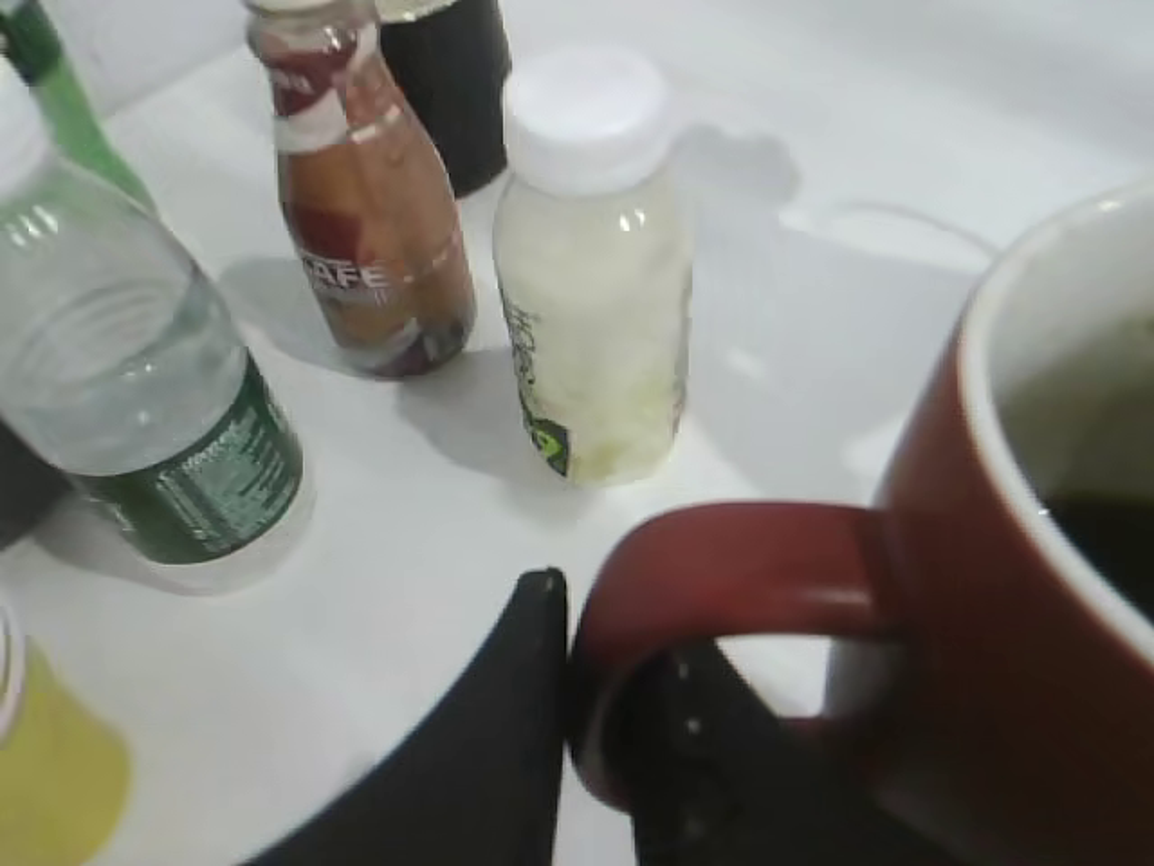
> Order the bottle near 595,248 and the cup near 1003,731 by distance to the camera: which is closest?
The nearer one is the cup.
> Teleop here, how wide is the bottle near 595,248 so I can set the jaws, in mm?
My estimate is 50 millimetres.
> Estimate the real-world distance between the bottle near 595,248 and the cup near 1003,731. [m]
~0.156 metres
